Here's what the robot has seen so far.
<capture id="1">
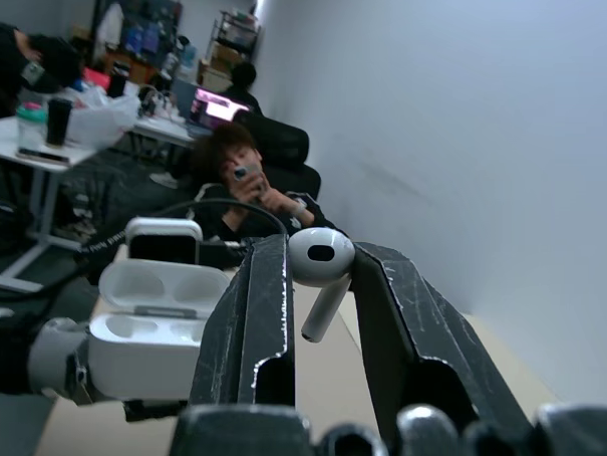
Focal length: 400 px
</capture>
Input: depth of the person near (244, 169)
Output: 1114 mm
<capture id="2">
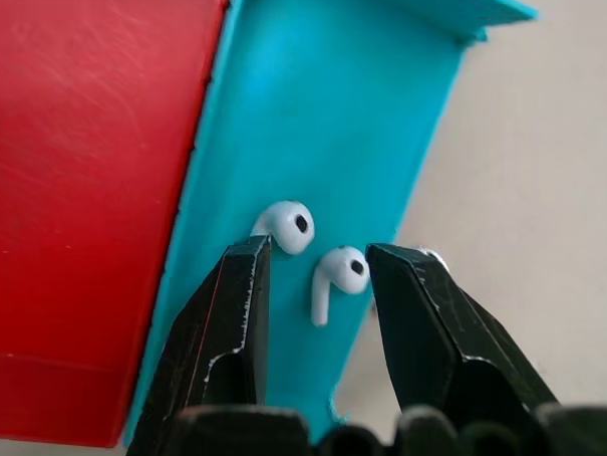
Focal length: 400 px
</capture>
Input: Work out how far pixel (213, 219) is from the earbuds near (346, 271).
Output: 44 mm
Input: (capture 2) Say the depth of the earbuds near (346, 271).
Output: 126 mm
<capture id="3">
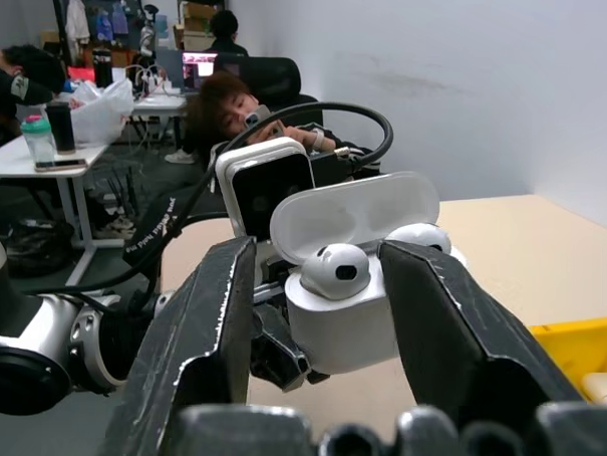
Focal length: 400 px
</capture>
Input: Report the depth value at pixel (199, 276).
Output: 73 mm
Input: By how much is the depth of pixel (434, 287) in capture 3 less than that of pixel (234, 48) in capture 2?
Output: 36 mm
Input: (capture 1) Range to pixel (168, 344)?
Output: 180 mm
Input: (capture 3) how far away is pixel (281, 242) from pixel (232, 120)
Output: 1218 mm
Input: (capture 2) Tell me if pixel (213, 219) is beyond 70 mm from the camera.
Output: yes
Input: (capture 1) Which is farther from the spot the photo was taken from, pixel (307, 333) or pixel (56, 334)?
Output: pixel (56, 334)
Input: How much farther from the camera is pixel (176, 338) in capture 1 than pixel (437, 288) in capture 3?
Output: 116 mm
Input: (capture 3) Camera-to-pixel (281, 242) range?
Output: 133 mm
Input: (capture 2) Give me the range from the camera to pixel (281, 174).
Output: 122 mm
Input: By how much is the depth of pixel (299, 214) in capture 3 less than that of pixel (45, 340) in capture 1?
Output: 157 mm
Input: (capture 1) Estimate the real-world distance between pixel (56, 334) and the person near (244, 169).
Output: 860 mm
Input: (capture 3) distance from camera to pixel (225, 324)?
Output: 62 mm
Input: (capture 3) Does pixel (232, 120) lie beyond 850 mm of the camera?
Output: yes
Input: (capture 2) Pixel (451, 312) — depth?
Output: 68 mm
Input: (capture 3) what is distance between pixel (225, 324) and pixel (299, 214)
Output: 69 mm
